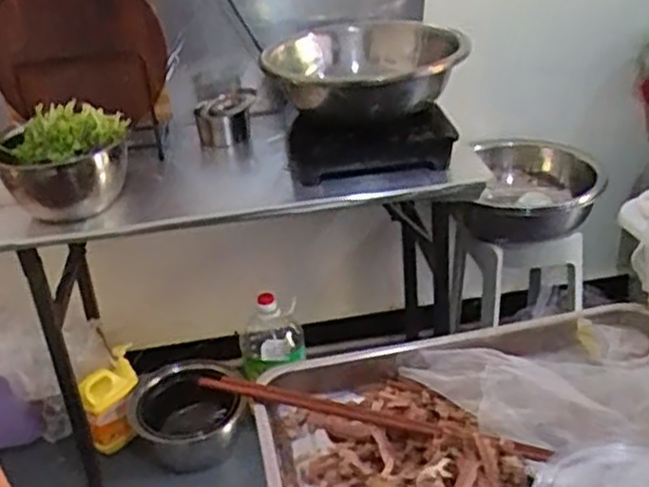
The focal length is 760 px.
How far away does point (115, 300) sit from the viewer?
2.076 m

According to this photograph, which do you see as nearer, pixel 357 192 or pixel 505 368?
pixel 505 368

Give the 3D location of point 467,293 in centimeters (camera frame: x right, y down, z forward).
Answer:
(37.3, 13.1, 200.2)

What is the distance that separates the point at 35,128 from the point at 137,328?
733 millimetres

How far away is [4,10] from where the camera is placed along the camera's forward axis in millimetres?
1574

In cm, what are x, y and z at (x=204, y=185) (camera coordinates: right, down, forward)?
(-27.0, -13.2, 170.8)

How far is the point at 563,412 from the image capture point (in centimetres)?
68.9

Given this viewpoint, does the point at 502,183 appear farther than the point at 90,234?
Yes

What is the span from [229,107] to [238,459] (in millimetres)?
826

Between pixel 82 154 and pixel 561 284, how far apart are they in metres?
1.272

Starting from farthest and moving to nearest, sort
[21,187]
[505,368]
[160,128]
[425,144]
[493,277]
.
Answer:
[493,277] → [160,128] → [425,144] → [21,187] → [505,368]

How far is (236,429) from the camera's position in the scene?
1.831m

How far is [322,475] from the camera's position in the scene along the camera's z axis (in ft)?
2.324

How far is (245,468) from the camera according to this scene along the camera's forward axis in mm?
1792

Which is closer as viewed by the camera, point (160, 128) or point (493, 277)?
point (160, 128)

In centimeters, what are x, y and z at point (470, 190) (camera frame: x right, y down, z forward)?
(27.6, -10.0, 144.4)

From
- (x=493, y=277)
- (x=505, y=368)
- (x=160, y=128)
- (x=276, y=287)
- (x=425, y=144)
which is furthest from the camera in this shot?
(x=276, y=287)

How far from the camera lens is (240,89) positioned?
1826 mm

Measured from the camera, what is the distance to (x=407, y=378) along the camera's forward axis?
79.0 cm

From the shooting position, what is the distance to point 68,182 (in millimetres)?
1385

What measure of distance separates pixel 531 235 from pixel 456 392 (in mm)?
1238

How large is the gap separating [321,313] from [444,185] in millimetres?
876

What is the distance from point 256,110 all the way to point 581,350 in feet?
3.812
